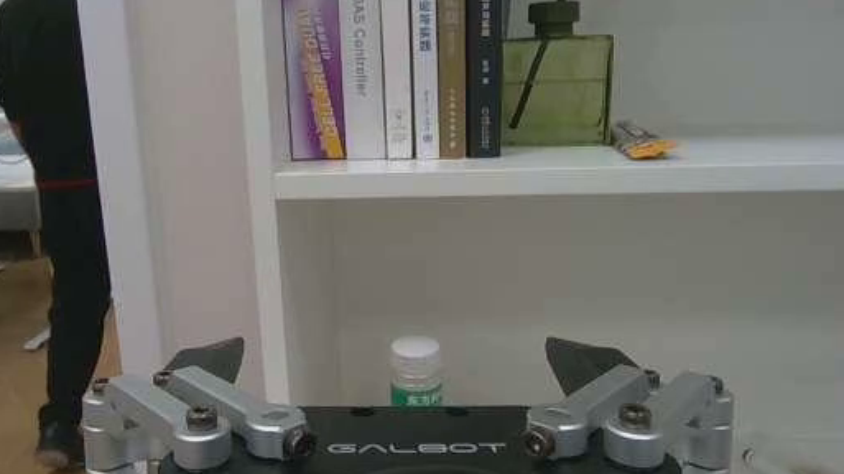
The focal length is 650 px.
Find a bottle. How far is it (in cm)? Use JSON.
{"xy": [417, 353], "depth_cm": 49.3}
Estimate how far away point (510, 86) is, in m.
0.533
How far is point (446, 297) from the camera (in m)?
0.706
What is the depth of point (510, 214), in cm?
68.0
